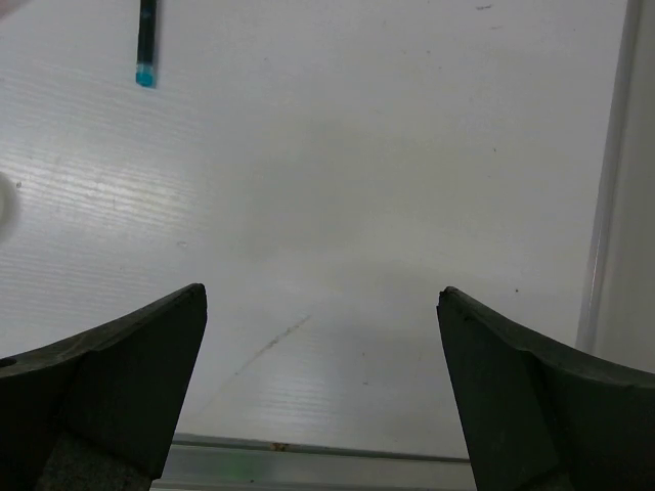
> Next: the surface at (466, 325) or the surface at (625, 134), which is closer to the camera?
The surface at (466, 325) is closer.
> I want to know how far the surface at (585, 108) is from the camera. Round it.
Maybe 31 centimetres.
> Find out if the surface at (556, 206) is farther than 60 centimetres from the camera
no
